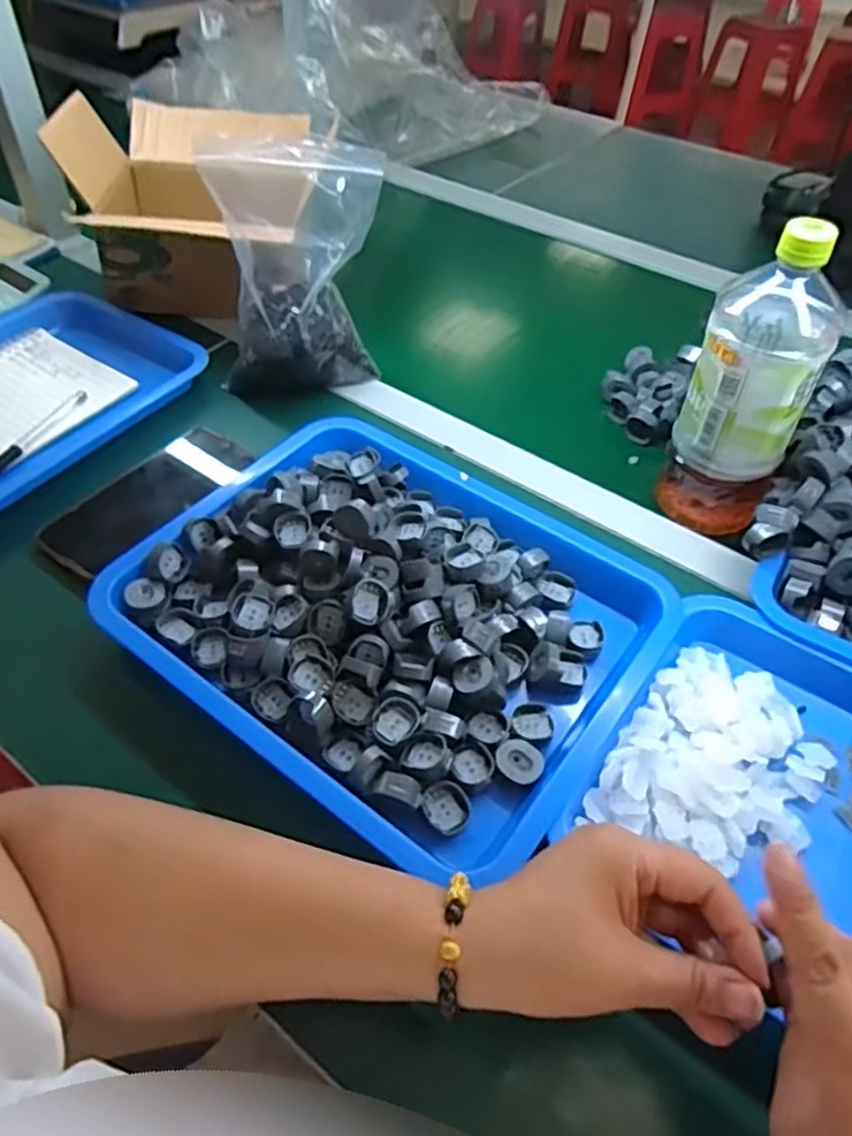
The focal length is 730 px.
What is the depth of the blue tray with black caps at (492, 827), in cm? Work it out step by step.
Endpoints: (107, 566), (557, 817)
Physical size ≈ 35.0 cm
Apparent size = sqrt((557 - 107)^2 + (817 - 566)^2) = 515 px
Depth = focal length * physical size / apparent size = 730 * 35.0 / 515 = 49.6 cm
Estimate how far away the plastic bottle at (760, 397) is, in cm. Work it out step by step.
Endpoints: (825, 220), (678, 524)
Physical size ≈ 24.2 cm
Apparent size = sqrt((825 - 678)^2 + (524 - 220)^2) = 338 px
Depth = focal length * physical size / apparent size = 730 * 24.2 / 338 = 52.3 cm
